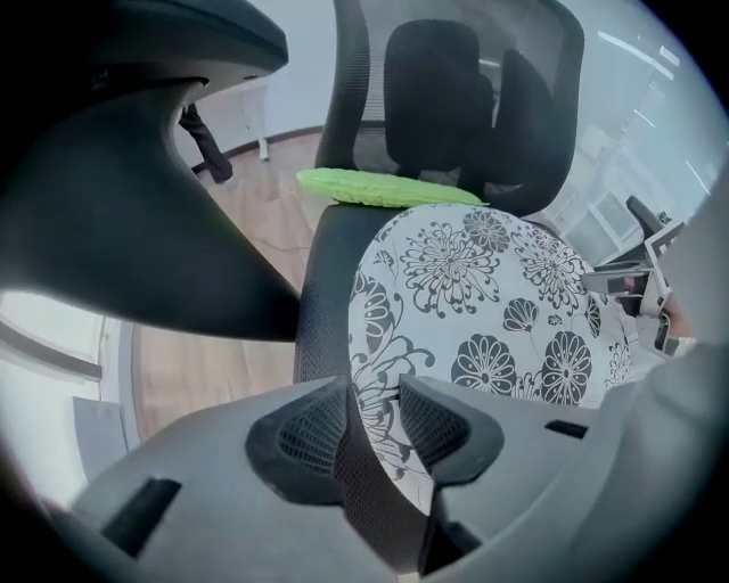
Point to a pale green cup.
not visible
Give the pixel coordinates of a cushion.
[501, 297]
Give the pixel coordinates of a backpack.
not in the image
